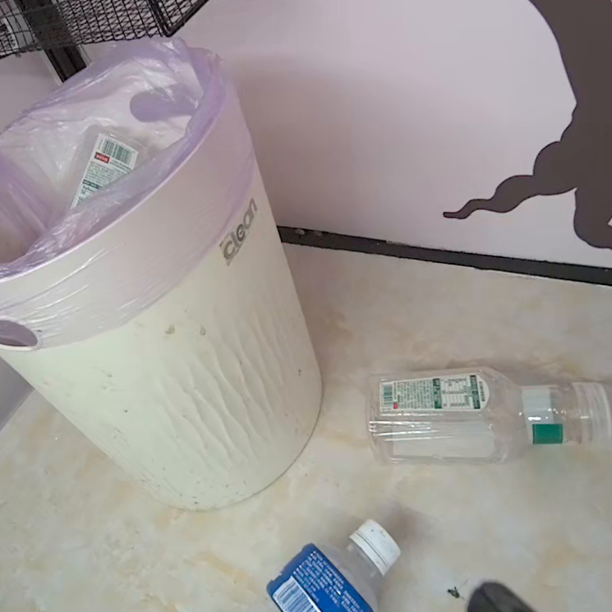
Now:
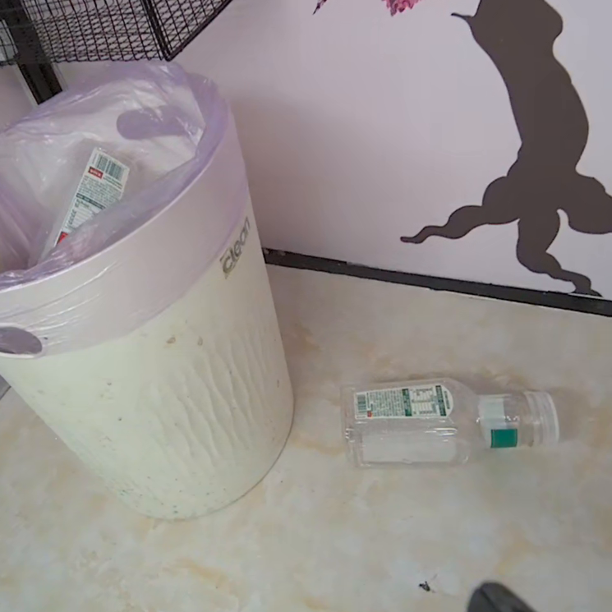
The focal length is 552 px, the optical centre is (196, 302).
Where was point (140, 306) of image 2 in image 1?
[131, 296]
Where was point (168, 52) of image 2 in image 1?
[168, 27]
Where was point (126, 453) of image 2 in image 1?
[137, 445]
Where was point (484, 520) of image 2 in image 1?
[523, 523]
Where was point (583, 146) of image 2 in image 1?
out of view
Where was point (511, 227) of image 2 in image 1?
[567, 197]
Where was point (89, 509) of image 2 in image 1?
[114, 497]
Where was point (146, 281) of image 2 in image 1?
[135, 271]
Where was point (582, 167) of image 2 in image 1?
out of view
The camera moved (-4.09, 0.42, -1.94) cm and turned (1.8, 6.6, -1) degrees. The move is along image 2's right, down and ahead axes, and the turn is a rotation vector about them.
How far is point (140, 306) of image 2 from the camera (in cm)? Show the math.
Match in image 1: (131, 296)
Lens distortion: small
With the camera's turn undone = (131, 296) rotated by (-1.8, -6.6, 1) degrees = (65, 312)
Shift in x = 65 - 140 = -75 px
Pixels from centre = 65 - 196 = -131 px
Depth = (focal length * move right - pixels from centre * move ahead) / shift = (552 * (-4.09) - (-131) * (-1.94)) / (-75) = (-2257.68 - 254.14) / (-75) = -2511.82 / (-75) = 33.5 cm
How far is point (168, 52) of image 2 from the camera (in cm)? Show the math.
Match in image 1: (168, 27)
Lens distortion: small, but non-square pixels can throw off triangulation
Depth by eye ~ 40.7 cm
